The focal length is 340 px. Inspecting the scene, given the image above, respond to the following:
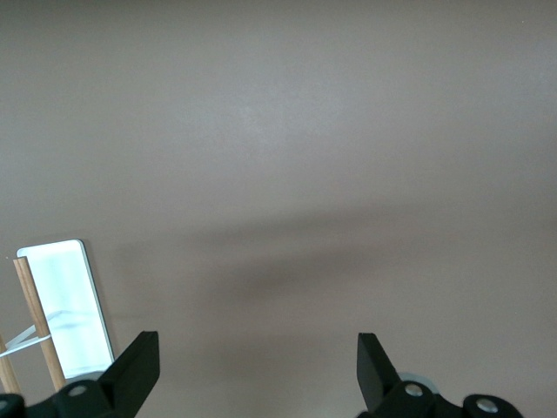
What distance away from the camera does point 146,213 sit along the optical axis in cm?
54.7

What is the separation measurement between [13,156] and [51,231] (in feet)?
0.428

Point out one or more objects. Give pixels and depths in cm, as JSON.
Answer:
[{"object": "rack", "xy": [40, 319], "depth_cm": 46.5}]

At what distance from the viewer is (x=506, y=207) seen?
1.811 feet

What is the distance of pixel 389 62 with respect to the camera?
0.514 meters

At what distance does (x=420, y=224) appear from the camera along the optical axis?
1.821 ft

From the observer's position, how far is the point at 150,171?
1.761 ft

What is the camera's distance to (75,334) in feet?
1.884

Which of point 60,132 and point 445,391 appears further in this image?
point 445,391

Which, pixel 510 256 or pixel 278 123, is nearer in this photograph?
pixel 278 123

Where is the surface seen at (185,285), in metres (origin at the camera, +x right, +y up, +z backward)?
(-0.161, -0.122, -0.567)

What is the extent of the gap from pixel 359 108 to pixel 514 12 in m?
0.269

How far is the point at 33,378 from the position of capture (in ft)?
1.945

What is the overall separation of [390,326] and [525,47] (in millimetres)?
491

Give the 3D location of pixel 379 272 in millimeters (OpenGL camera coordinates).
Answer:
(165, -100, -567)

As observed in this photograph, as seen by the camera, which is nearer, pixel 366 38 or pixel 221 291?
pixel 366 38

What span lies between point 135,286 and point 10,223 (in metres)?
0.224

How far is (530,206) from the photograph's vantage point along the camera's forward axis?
552 millimetres
